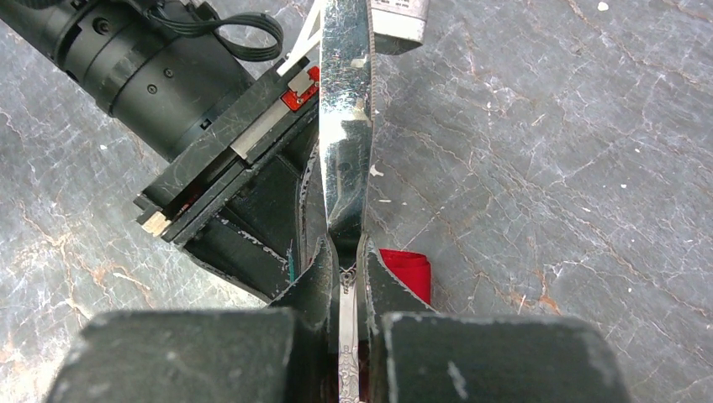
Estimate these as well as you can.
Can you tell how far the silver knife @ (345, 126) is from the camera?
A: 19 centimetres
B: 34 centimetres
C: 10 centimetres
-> C
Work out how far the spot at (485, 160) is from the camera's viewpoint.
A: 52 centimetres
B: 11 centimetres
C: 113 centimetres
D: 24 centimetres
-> D
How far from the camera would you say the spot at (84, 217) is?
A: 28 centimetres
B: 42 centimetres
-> A
